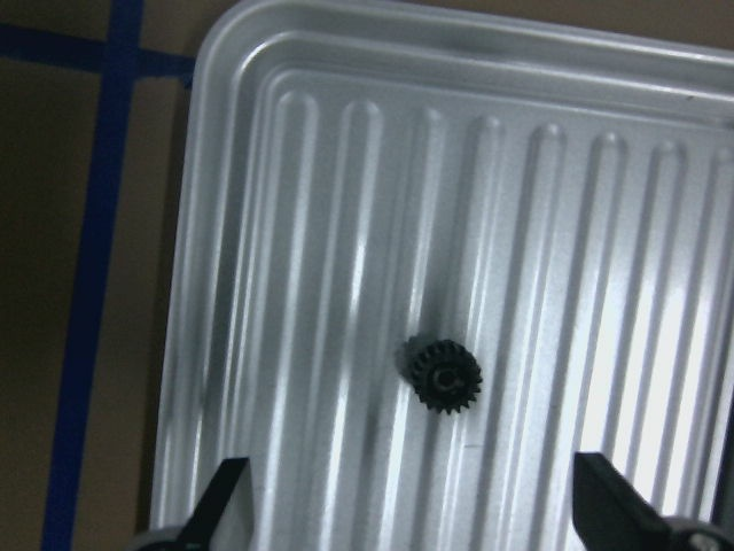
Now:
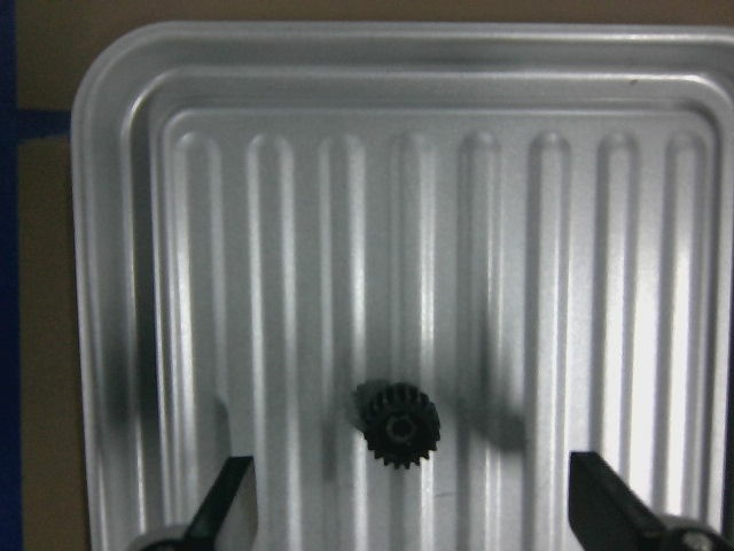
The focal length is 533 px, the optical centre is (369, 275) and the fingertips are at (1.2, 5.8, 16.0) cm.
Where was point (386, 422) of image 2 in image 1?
[434, 372]
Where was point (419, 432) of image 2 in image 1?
[462, 383]
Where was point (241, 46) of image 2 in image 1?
[353, 19]
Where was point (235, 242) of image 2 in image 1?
[319, 195]
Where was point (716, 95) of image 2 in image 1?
out of view
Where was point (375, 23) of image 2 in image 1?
[474, 14]
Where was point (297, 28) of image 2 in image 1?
[407, 9]
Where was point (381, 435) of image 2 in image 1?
[428, 382]
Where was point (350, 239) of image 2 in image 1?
[422, 205]
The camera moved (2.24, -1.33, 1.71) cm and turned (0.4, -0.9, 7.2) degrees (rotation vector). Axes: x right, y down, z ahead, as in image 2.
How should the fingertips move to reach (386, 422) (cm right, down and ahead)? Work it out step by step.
Match in image 1: (434, 372)
Lens distortion: small
Without the rotation = (434, 372) rotated by (-0.4, 0.9, -7.2) degrees = (455, 367)
Parallax in x = 455 − 386 = 69 px
Pixels from centre = 455 − 369 = 86 px
Depth = (focal length × move right − pixels from centre × move ahead) ÷ parallax = (533 × 2.24 − 86 × 1.71) ÷ 69 = (1193.92 − 147.06) ÷ 69 = 1046.86 ÷ 69 = 15.2 cm
Right of the camera = (x − centre x) × depth ÷ focal length = (386 − 369) × 15.2 ÷ 533 = 0.5 cm
Down from the camera = (y − centre y) × depth ÷ focal length = (422 − 275) × 15.2 ÷ 533 = 4.2 cm
Offset = (right, down, depth) − fingertips = (0.5, 4.2, 15.2) − (1.2, 5.8, 16.0) = (-0.7, -1.6, -0.8) cm
Between the fingers? maybe
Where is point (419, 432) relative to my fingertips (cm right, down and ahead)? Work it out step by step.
Match in image 1: (462, 383)
Lens distortion: small
Without the rotation = (462, 383) rotated by (-0.4, 0.9, -7.2) degrees = (484, 374)
Parallax in x = 484 − 419 = 65 px
Pixels from centre = 484 − 369 = 115 px
Depth = (focal length × move right − pixels from centre × move ahead) ÷ parallax = (533 × 2.24 − 115 × 1.71) ÷ 65 = (1193.92 − 196.65) ÷ 65 = 997.27 ÷ 65 = 15.3 cm
Right of the camera = (x − centre x) × depth ÷ focal length = (419 − 369) × 15.3 ÷ 533 = 1.4 cm
Down from the camera = (y − centre y) × depth ÷ focal length = (432 − 275) × 15.3 ÷ 533 = 4.5 cm
Offset = (right, down, depth) − fingertips = (1.4, 4.5, 15.3) − (1.2, 5.8, 16.0) = (0.2, -1.3, -0.7) cm
Between the fingers? maybe
